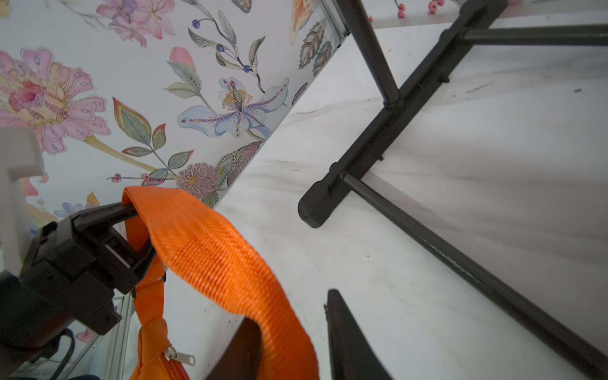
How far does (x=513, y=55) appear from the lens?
0.192 metres

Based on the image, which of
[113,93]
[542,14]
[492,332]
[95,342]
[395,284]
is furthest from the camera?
[95,342]

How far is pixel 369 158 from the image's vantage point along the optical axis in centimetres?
22.4

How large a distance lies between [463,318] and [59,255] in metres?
0.255

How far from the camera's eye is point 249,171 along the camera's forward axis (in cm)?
40.3

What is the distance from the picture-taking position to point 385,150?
227 mm

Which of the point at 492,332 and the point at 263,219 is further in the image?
the point at 263,219

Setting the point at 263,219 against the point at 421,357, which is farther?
the point at 263,219

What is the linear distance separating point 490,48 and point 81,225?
1.246 feet

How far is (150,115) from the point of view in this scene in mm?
383

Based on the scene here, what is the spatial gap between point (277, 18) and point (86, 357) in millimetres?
804

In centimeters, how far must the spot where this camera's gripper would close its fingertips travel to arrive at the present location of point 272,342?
2.7

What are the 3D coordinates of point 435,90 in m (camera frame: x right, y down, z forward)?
(0.147, -0.091, 0.224)

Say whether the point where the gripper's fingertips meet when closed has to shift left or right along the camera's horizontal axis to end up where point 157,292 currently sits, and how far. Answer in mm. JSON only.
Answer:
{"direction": "left", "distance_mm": 124}

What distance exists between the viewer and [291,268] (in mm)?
239

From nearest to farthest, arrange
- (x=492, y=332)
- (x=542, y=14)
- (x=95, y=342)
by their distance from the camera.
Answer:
(x=492, y=332) < (x=542, y=14) < (x=95, y=342)

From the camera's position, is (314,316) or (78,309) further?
(314,316)

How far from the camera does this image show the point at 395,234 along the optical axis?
18.7cm

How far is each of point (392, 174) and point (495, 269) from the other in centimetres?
10.3

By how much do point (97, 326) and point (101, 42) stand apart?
37.0 centimetres

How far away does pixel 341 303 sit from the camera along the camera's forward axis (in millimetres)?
82

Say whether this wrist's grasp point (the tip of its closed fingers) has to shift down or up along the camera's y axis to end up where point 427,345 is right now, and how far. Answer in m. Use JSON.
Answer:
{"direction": "down", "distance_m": 0.052}

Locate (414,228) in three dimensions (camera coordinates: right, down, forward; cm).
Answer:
(9.2, 3.4, 16.5)

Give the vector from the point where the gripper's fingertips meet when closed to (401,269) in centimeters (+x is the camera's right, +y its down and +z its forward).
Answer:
(8.4, 1.5, 7.7)

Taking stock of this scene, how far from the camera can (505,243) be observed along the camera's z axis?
0.464ft

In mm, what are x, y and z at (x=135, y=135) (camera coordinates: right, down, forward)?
(-294, -79, 386)

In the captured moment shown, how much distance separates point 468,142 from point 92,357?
0.765 m
